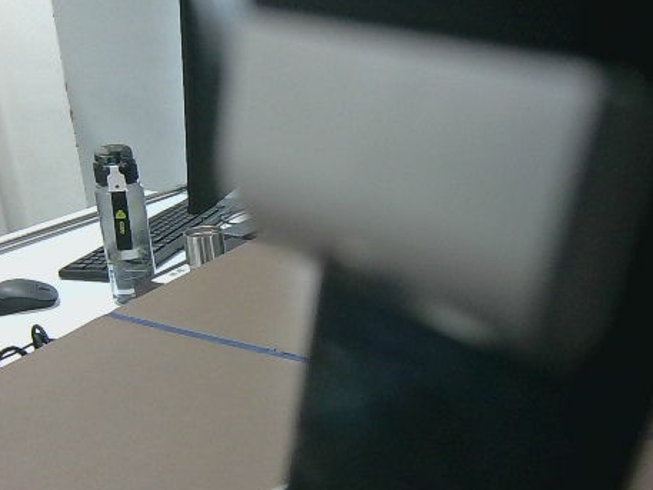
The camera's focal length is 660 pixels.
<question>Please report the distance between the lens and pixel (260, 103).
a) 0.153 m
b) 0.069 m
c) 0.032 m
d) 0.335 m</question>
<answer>b</answer>
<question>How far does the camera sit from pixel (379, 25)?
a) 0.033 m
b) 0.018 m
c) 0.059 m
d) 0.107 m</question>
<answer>c</answer>
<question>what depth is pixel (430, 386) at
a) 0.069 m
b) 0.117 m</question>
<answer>a</answer>
